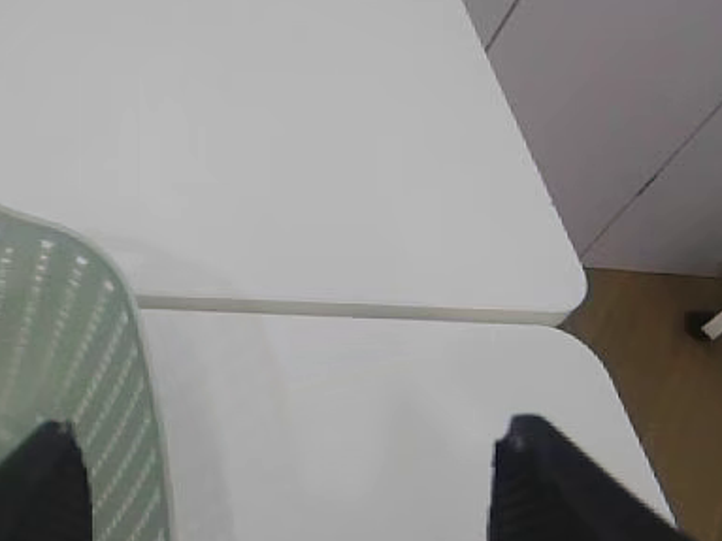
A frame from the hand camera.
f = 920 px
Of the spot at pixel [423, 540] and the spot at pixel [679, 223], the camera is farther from the spot at pixel [679, 223].
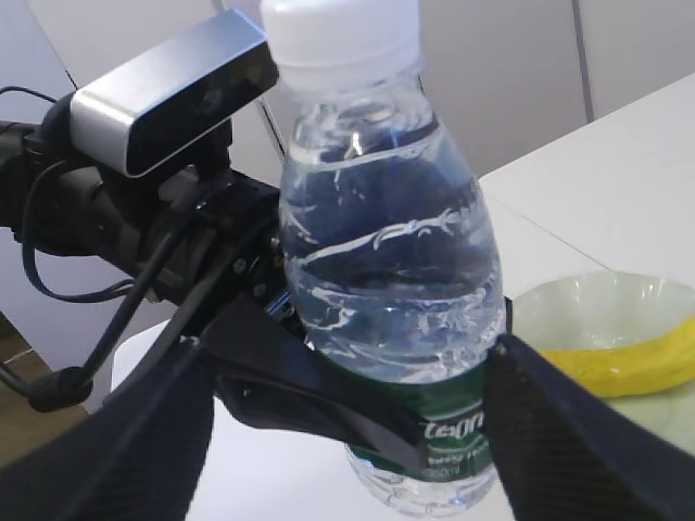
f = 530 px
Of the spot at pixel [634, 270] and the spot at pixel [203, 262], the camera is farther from the spot at pixel [634, 270].
